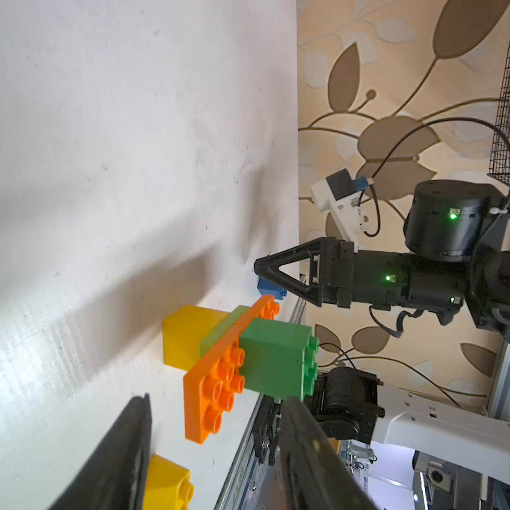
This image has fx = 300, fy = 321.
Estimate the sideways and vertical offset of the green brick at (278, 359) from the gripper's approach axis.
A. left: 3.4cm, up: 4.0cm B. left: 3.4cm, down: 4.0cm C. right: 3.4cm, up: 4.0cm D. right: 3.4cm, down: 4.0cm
D. right: 3.4cm, down: 4.0cm
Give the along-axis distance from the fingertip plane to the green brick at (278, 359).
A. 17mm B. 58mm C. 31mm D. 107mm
B. 58mm
